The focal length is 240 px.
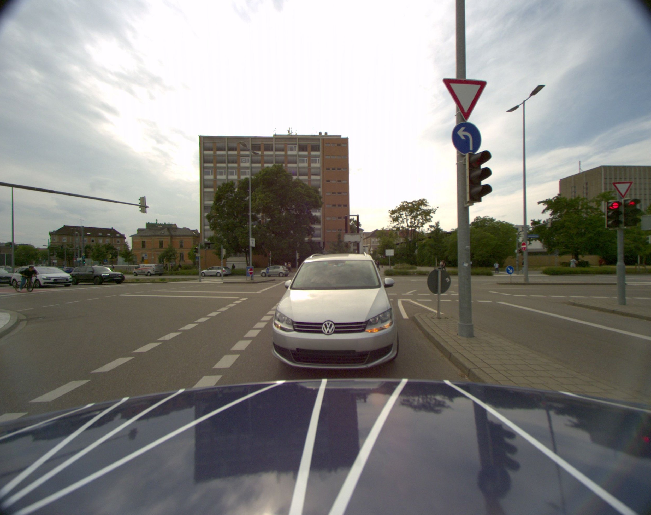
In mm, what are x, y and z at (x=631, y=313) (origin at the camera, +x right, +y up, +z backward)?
(8589, -1566, -6696)

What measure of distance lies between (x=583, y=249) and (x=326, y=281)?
46.7 m

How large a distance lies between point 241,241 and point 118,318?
31.8 m

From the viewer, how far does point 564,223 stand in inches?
1450

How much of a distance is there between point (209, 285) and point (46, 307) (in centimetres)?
882

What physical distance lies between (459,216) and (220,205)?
44.0 m

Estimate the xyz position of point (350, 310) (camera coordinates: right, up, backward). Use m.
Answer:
(0.34, -0.73, -3.26)

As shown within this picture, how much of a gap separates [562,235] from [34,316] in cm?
5383

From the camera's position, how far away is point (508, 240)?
104 feet

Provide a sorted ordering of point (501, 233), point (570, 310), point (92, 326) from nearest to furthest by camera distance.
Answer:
point (92, 326)
point (570, 310)
point (501, 233)

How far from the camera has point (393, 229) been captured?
59389 mm

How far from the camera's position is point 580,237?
34.5 m

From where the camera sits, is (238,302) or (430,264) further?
(430,264)

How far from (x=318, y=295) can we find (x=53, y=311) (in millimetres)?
11455

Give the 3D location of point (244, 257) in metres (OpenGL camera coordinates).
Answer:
(-19.29, -0.04, -56.56)

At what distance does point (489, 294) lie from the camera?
37.0 ft

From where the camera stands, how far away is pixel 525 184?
15909mm

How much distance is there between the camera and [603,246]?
3373 centimetres

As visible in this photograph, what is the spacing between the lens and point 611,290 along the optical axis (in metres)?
12.8

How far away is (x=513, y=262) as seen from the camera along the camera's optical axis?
46812 millimetres

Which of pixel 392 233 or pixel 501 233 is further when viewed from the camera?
pixel 392 233

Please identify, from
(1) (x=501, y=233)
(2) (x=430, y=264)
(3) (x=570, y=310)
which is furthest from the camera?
(2) (x=430, y=264)

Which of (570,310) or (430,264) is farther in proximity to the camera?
(430,264)
